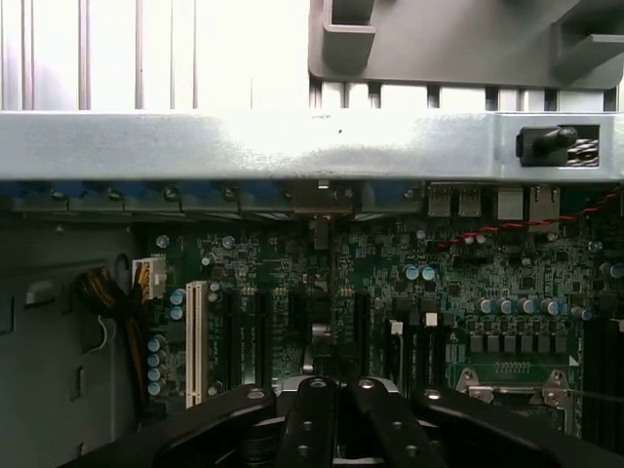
- What's the camera's distance to the spot at 154,308 (inches)?
- 9.6 inches.
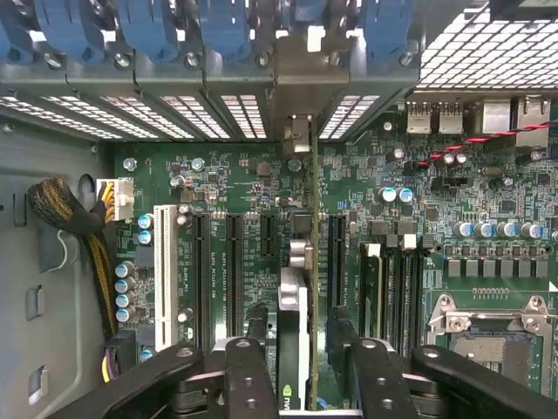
- What's the camera's distance to the spot at 489,196 (inches)?
- 8.1 inches.
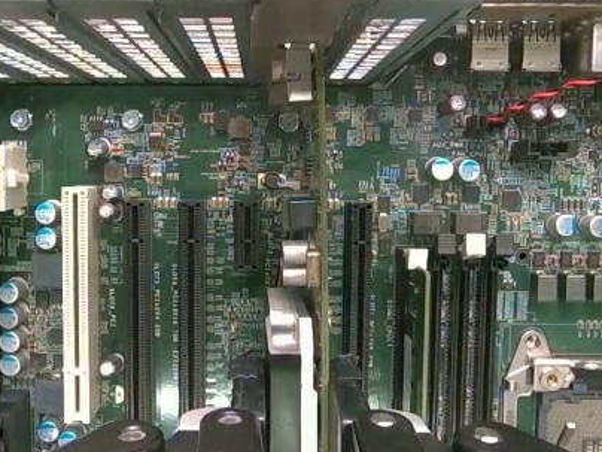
- What's the camera's distance to the spot at 30,66 (inches)?
- 6.9 inches.
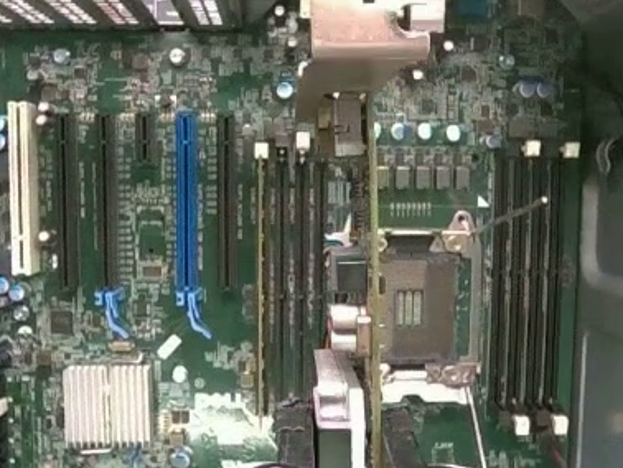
- What's the camera's distance to the spot at 445,56 (inches)?
- 13.3 inches.
